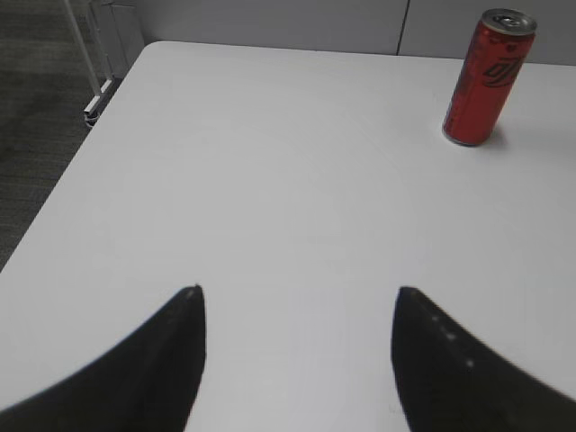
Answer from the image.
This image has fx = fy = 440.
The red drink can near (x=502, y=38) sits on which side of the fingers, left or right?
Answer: right
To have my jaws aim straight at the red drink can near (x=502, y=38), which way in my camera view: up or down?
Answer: up
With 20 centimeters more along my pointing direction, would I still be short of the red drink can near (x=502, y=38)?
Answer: Yes.
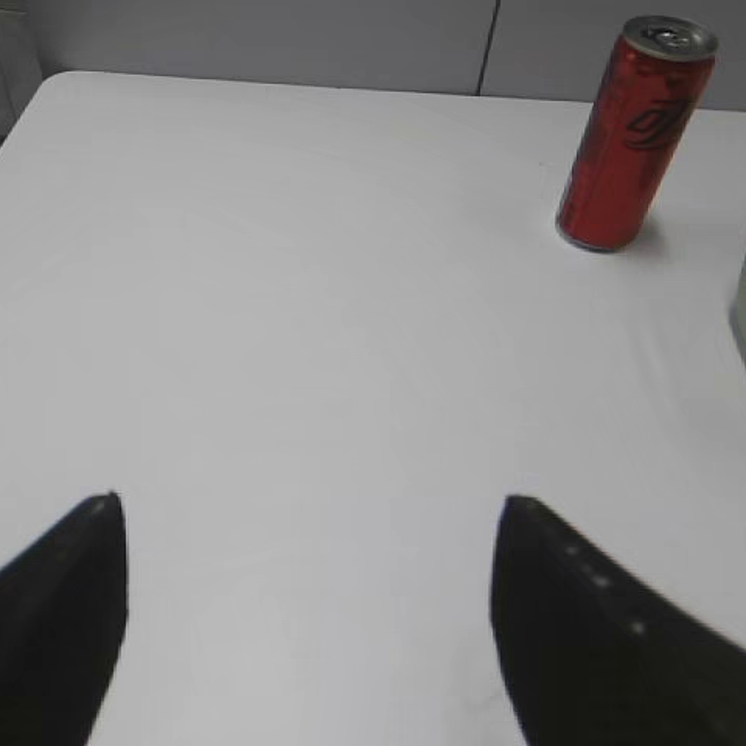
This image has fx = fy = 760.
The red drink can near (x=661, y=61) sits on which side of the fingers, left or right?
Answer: right
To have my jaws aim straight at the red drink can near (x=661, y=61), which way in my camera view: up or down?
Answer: up
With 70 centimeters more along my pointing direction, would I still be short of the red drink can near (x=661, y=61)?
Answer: No.
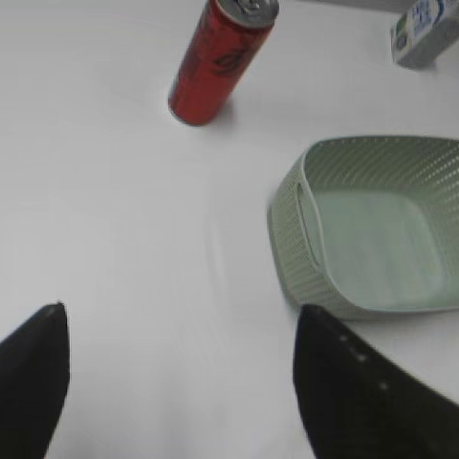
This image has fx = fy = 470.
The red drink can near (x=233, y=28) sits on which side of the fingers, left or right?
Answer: right
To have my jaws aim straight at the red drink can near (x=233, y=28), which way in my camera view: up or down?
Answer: up
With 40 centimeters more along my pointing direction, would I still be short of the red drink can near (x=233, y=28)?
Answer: No.
